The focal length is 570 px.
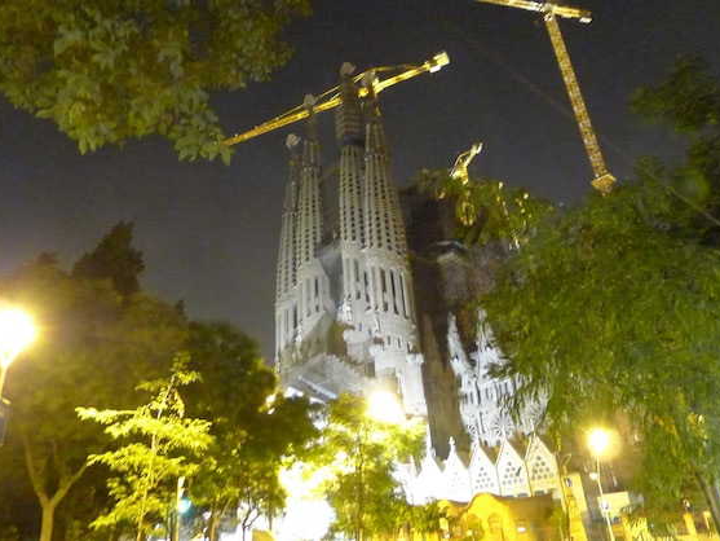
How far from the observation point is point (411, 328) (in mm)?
55730

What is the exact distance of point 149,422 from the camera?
11855 millimetres

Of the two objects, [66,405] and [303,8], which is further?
[66,405]

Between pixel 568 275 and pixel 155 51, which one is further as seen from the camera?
pixel 568 275

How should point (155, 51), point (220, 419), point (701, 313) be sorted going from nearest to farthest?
point (155, 51) → point (701, 313) → point (220, 419)

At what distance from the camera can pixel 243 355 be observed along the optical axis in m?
21.4

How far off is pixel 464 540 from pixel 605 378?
15.2 meters

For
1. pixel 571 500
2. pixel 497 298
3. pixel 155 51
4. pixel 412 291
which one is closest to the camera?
pixel 155 51

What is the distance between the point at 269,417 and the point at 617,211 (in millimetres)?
15283

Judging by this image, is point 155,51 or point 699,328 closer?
point 155,51

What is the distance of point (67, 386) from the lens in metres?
14.9

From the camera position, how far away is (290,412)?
66.4 ft

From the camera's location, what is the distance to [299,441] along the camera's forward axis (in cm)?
1937

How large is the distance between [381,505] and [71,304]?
10851 mm

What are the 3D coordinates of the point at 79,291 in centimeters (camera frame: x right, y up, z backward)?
(-823, -63, -1657)

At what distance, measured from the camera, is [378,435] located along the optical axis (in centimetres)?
1761

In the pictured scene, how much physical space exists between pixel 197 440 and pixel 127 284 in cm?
1176

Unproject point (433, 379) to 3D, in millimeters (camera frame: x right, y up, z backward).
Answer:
(7243, -10750, -55904)

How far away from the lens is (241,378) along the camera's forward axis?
20247mm

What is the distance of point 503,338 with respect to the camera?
28.1ft

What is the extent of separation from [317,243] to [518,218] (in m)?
56.5

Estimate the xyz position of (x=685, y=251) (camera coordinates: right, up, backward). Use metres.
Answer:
(4.03, 0.23, -7.05)

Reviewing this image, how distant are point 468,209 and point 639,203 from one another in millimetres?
2316
